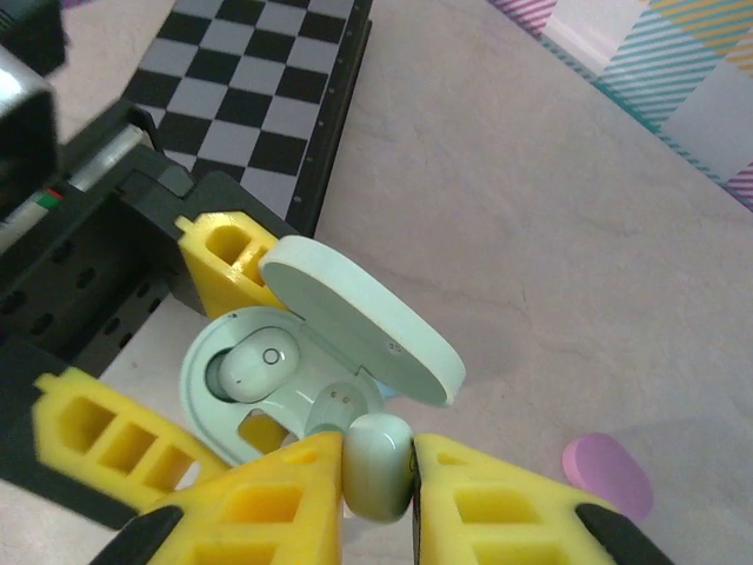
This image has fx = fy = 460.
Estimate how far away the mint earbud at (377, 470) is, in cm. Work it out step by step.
True span ≈ 2.0 cm
Edges: (377, 413), (377, 522)
Apparent span = 522 - 413 = 109 px
Depth = focal length · true span / apparent span = 460 · 2.0 / 109 = 8.4 cm
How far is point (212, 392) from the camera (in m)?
0.115
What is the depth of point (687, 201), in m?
0.447
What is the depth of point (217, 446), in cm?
11.3
